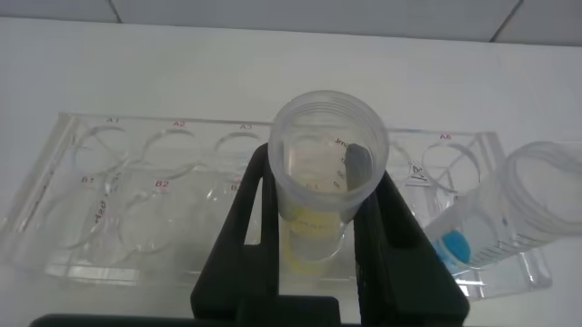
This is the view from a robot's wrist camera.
Input: For this image, is the spot at pixel <480, 244> less than 20 centimeters away from the camera?
Options: Yes | No
Output: Yes
Input: is the spot at pixel <28, 151> nearer to camera compared to the spot at pixel <45, 24>
Options: No | Yes
Output: Yes
Input: How far is the spot at pixel <28, 151> to the spot at pixel <395, 123>?
Options: 6.5 centimeters | 13.9 centimeters | 3.0 centimeters | 29.8 centimeters
Output: 29.8 centimeters
Input: Would you say the spot at pixel <502, 207> sits under 4.3 centimeters away from the camera?
Options: Yes | No
Output: No
